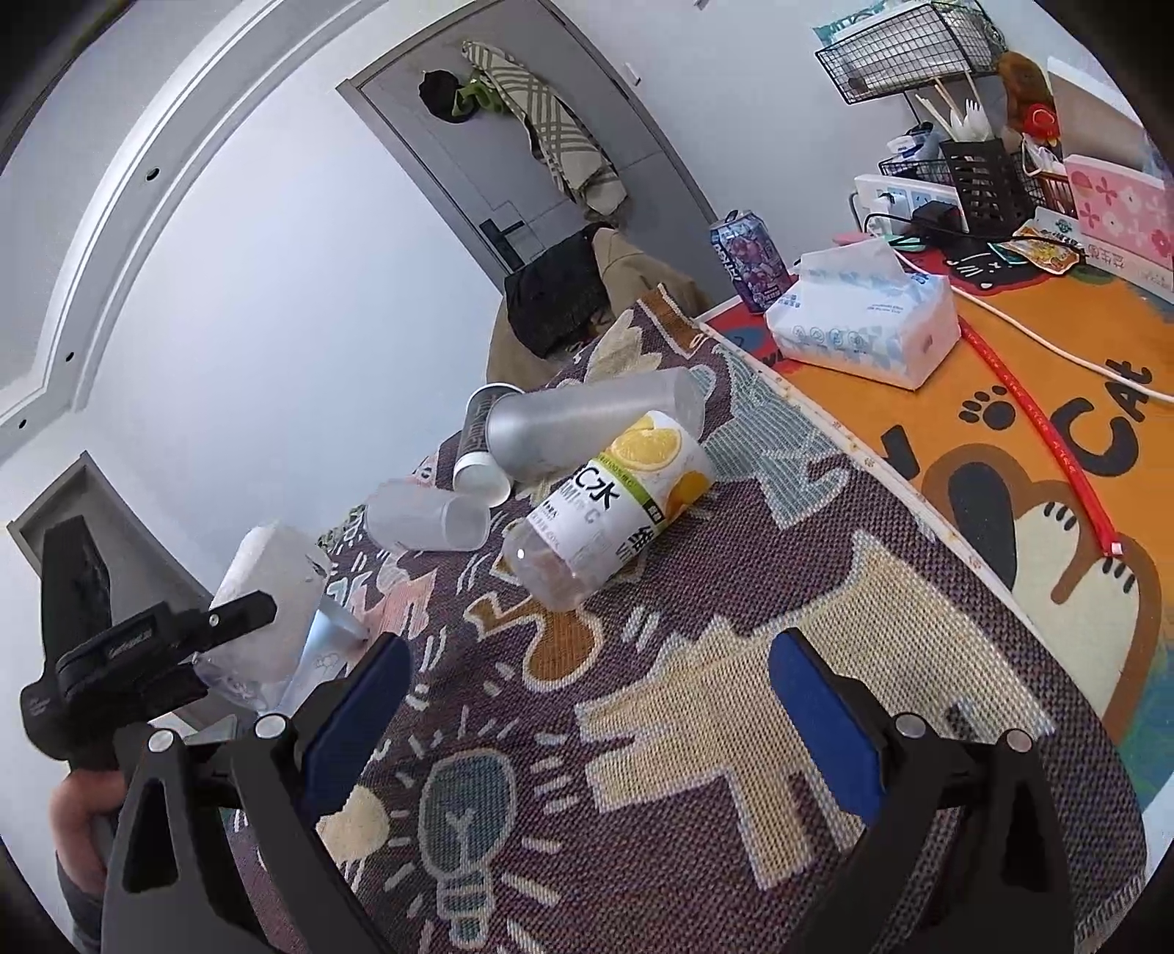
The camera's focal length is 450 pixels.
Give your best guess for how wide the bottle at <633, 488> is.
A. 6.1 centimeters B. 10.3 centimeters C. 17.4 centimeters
A. 6.1 centimeters
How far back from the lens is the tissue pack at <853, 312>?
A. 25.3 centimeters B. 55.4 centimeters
A. 25.3 centimeters
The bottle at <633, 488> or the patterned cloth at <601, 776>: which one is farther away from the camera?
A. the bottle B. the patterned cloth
A. the bottle
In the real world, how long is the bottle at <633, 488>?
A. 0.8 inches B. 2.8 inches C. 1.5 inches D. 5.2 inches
D. 5.2 inches
